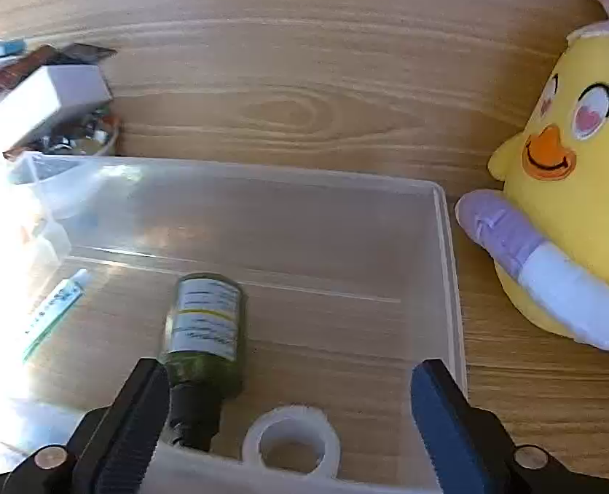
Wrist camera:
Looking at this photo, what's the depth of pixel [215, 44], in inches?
roughly 11.7 inches

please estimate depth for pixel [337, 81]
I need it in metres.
roughly 0.303 metres

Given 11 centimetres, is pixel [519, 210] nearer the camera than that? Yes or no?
no

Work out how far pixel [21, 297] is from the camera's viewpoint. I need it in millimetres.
roughly 251 millimetres

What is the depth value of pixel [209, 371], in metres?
roughly 0.179 metres

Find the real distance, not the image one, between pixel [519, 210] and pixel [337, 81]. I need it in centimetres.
roughly 16.2 centimetres

